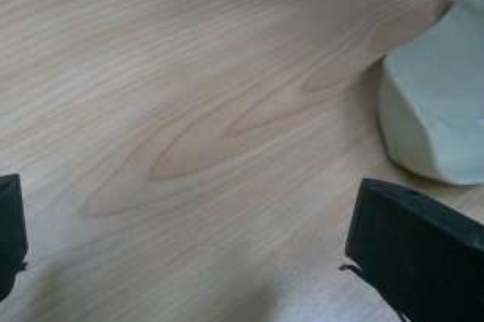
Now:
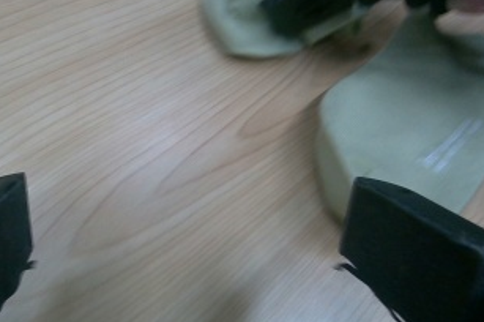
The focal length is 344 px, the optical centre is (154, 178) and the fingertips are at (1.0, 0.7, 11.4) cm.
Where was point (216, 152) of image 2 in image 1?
[281, 102]
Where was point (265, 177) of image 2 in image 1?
[329, 127]
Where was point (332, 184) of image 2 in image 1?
[395, 136]
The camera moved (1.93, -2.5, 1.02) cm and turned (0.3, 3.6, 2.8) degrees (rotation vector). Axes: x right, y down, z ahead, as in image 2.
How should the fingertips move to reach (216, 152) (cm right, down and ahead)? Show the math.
In image 1: (281, 102)
Lens distortion: small
Without the rotation = (281, 102) rotated by (-0.3, -3.6, -2.8) degrees = (253, 100)
Parallax in y = 100 - 152 = -52 px
Pixels from centre = 100 - 178 = -78 px
Depth = (focal length * move down - pixels from centre * move ahead) / parallax = (344 * (-2.5) - (-78) * 1.02) / (-52) = (-860 - (-79.56)) / (-52) = -780.44 / (-52) = 15.0 cm
Right of the camera = (x - centre x) * depth / focal length = (216 - 154) * 15.0 / 344 = 2.7 cm
Down from the camera = (y - centre y) * depth / focal length = (152 - 178) * 15.0 / 344 = -1.1 cm
From the fingertips = (right, down, depth) - fingertips = (2.7, -1.1, 15.0) - (1.0, 0.7, 11.4) = (1.7, -1.8, 3.6) cm
Between the fingers? no
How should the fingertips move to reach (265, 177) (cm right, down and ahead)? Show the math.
In image 1: (329, 127)
Lens distortion: small
Without the rotation = (329, 127) rotated by (-0.3, -3.6, -2.8) degrees = (300, 123)
Parallax in y = 123 - 177 = -54 px
Pixels from centre = 123 - 178 = -55 px
Depth = (focal length * move down - pixels from centre * move ahead) / parallax = (344 * (-2.5) - (-55) * 1.02) / (-54) = (-860 - (-56.1)) / (-54) = -803.9 / (-54) = 14.9 cm
Right of the camera = (x - centre x) * depth / focal length = (265 - 154) * 14.9 / 344 = 4.8 cm
Down from the camera = (y - centre y) * depth / focal length = (177 - 178) * 14.9 / 344 = 0.0 cm
From the fingertips = (right, down, depth) - fingertips = (4.8, 0.0, 14.9) - (1.0, 0.7, 11.4) = (3.8, -0.7, 3.5) cm
Between the fingers? no
